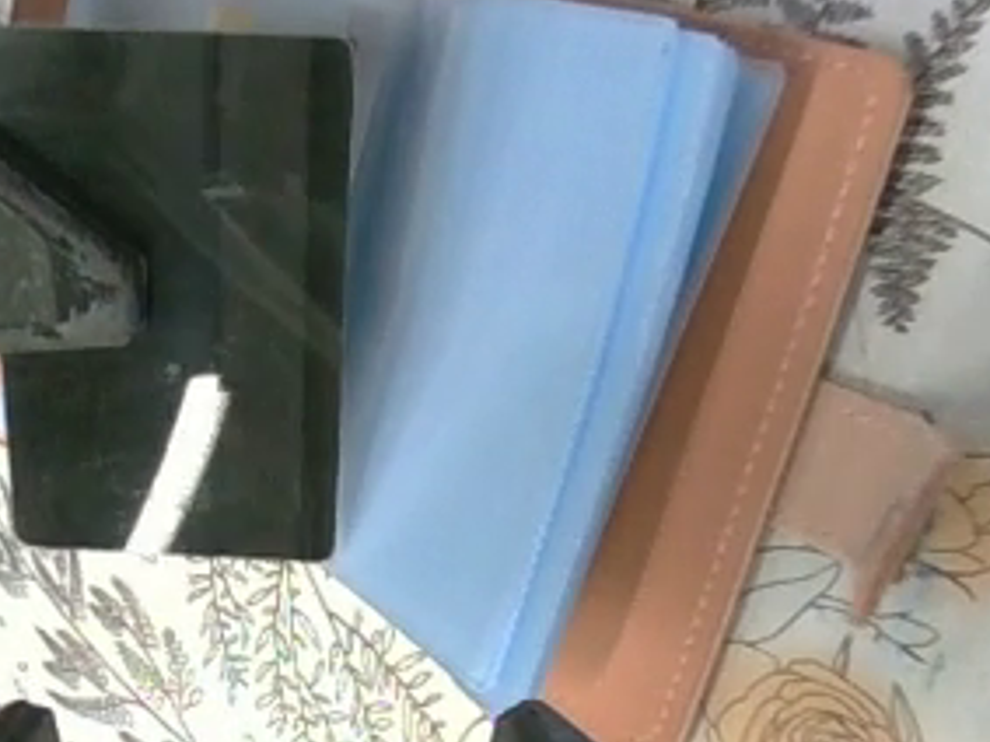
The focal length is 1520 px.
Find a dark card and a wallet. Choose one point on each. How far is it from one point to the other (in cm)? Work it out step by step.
Dark card: pixel (169, 428), depth ≈ 23.7 cm
Wallet: pixel (704, 488), depth ≈ 21.1 cm
Difference in the image plane ≈ 7.7 cm
Depth difference = 23.7 - 21.1 = 2.6 cm
Straight-line distance = √(difference in the image plane² + depth difference²) = √(7.7² + 2.6²) = 8.1 cm
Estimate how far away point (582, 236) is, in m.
0.211
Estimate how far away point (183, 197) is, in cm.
22.3
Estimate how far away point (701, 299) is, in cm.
20.0
